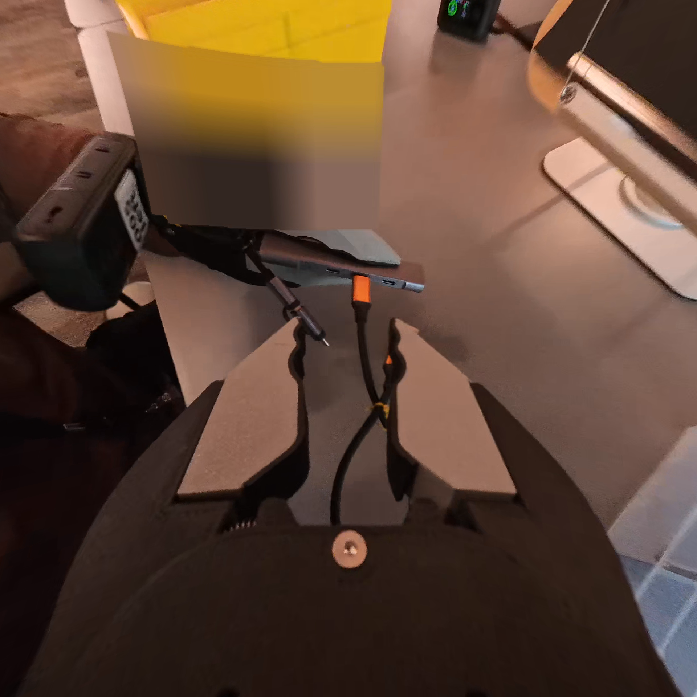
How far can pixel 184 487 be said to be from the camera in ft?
0.206

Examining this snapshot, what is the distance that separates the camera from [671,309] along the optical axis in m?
0.282

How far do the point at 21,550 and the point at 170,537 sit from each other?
285 mm

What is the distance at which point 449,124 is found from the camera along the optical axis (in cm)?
36.9

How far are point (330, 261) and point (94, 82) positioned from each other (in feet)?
1.612

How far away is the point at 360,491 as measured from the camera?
22.7cm

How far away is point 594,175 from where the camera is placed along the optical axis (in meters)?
0.336

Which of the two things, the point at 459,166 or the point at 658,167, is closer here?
the point at 658,167

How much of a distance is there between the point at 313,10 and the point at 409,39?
0.644ft

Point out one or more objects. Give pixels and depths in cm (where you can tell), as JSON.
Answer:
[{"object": "yellow twist tie", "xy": [379, 409]}, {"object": "flat grey metal hub", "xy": [339, 265], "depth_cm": 18.3}, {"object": "smooth grey-brown desk", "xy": [490, 245], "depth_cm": 30.7}]

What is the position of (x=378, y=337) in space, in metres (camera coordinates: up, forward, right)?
(0.010, 0.271, 0.028)

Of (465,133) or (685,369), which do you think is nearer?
(685,369)

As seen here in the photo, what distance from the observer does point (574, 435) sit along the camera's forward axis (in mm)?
242

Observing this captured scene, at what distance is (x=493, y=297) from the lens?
0.937 ft

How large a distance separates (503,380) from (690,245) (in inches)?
10.22

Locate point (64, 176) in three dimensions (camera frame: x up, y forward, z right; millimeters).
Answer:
(84, 142, -138)

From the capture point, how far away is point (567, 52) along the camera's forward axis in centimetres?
25.3

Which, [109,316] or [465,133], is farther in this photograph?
[109,316]
